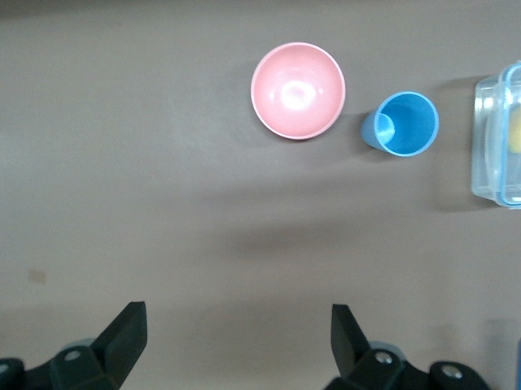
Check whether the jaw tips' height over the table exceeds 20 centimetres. Yes.
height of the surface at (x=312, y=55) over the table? Approximately 4 centimetres.
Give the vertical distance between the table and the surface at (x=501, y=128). Approximately 8 centimetres.
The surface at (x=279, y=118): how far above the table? Approximately 2 centimetres.
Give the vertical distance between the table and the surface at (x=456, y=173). Approximately 0 centimetres.
